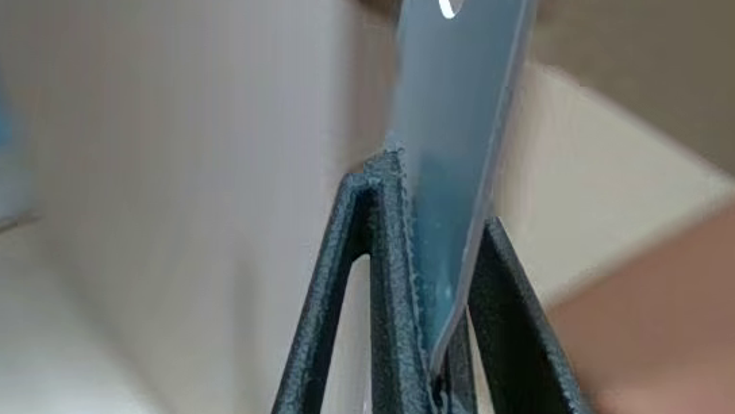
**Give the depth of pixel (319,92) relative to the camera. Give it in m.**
0.559m.

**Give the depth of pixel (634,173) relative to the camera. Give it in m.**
1.034m.

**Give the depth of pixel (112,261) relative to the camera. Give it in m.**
1.114m.

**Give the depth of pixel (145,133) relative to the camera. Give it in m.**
0.827m.

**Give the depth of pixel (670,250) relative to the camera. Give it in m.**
0.806m.

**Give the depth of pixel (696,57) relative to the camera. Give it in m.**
1.022m.

